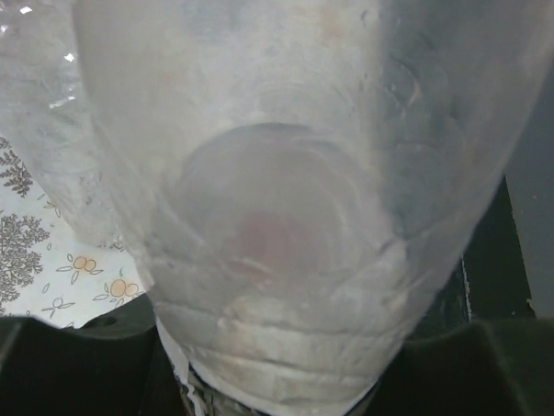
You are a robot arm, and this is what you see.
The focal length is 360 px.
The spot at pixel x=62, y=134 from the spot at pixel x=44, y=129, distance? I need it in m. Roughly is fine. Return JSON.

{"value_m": 0.01}

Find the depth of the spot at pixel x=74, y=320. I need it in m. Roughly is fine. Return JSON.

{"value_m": 0.24}

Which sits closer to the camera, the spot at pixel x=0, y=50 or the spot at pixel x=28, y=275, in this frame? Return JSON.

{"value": "spot at pixel x=0, y=50"}

